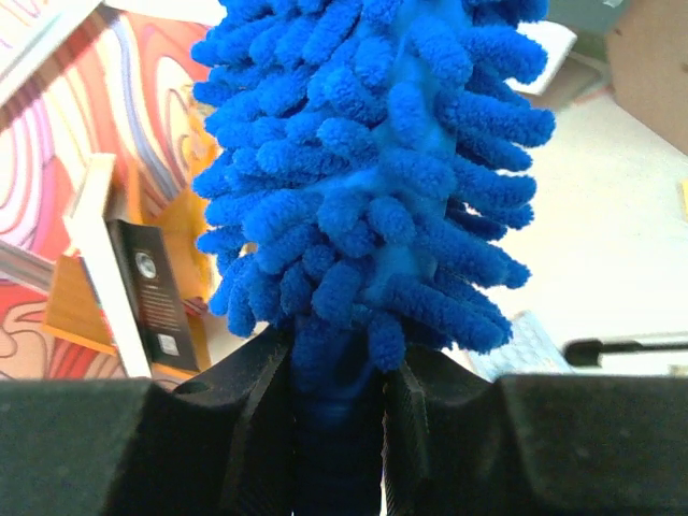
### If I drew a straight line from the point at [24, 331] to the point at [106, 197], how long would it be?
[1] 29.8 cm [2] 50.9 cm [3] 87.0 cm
1

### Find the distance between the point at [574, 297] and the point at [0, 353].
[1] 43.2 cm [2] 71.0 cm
2

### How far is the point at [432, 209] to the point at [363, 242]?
1.9 cm

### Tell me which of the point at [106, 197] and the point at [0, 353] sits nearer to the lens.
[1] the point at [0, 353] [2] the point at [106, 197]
2

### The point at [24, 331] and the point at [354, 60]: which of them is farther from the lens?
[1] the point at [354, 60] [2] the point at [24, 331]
2

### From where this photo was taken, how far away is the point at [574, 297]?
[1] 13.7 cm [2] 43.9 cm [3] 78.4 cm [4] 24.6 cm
2

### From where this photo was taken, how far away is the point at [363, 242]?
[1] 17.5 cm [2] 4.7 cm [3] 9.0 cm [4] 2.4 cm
3

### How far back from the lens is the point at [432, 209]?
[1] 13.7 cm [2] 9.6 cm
2

